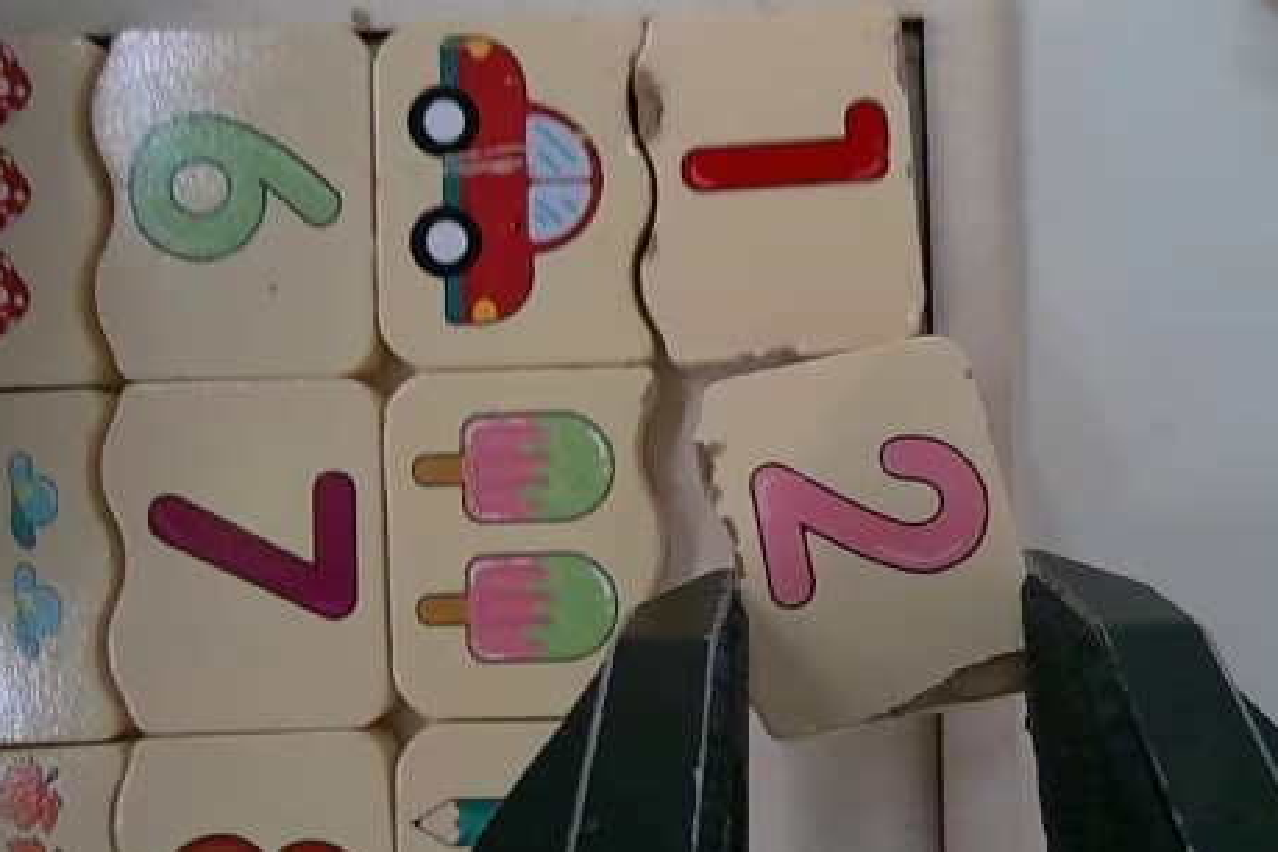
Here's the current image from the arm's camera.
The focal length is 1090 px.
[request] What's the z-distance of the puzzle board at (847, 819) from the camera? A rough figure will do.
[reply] about 11 cm
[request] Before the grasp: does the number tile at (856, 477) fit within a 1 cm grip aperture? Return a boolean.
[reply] false
